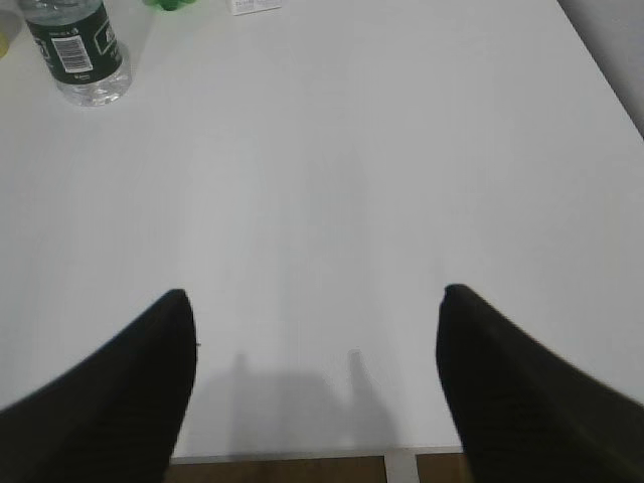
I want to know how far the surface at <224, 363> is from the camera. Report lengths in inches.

10.4 in

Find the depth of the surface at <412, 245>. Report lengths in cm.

31.1 cm

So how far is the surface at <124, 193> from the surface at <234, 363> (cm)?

14.8 cm

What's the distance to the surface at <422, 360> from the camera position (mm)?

266 mm

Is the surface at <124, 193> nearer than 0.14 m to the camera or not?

no

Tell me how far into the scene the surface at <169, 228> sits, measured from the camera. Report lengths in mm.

319 mm

